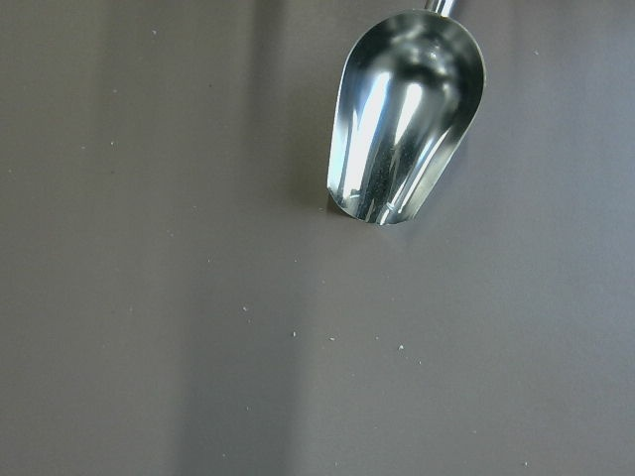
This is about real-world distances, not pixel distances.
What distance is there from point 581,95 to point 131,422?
419 millimetres

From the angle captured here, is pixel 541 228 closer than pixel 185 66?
Yes

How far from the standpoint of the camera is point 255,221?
35.2 cm

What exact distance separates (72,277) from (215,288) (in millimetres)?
115

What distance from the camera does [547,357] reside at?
0.331 m

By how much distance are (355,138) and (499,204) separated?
118 millimetres

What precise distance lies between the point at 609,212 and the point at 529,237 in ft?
0.197

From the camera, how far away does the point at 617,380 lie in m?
0.327

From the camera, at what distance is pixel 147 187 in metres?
0.360

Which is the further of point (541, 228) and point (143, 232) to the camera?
point (143, 232)

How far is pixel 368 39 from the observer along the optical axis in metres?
0.313

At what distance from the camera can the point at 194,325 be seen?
352 mm

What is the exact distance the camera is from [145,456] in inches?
13.75

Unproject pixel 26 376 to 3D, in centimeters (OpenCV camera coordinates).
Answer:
(-23.0, 11.0, 35.9)

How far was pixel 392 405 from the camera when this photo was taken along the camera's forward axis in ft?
1.108

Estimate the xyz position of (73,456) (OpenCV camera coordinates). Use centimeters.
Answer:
(-18.9, 17.0, 35.3)

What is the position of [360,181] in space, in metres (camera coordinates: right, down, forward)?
(0.030, -0.039, 0.331)

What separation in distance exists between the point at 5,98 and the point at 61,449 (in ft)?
0.933

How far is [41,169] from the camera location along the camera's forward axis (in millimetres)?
368

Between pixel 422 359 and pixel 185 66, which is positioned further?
pixel 185 66

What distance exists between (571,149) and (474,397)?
0.195 metres
